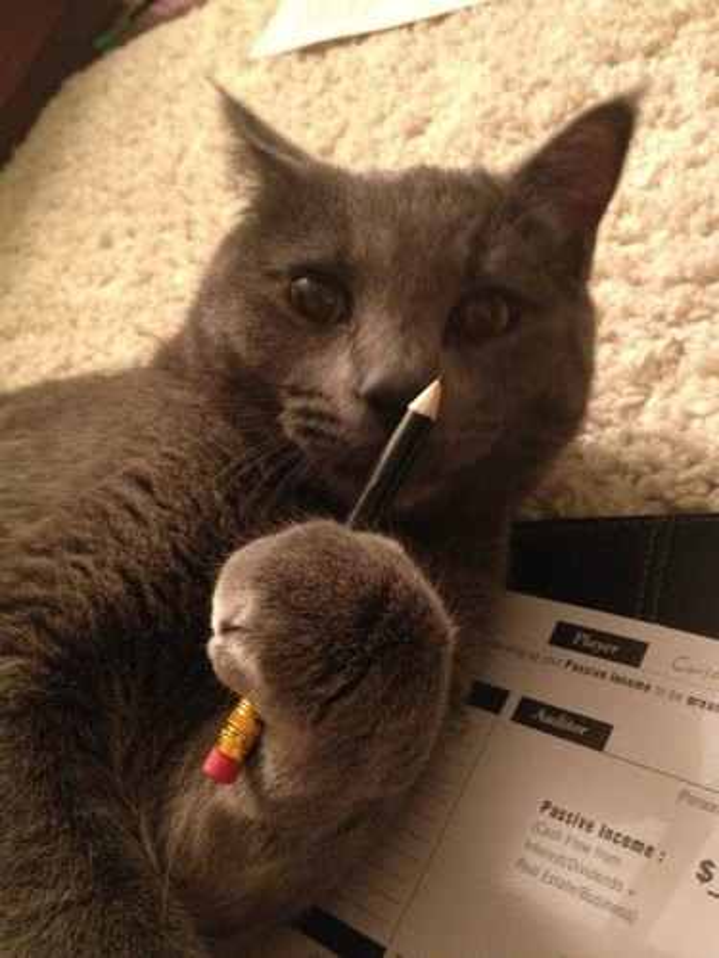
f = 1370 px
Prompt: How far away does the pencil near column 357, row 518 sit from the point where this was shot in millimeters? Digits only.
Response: 301

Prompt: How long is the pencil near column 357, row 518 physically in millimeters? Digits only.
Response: 98

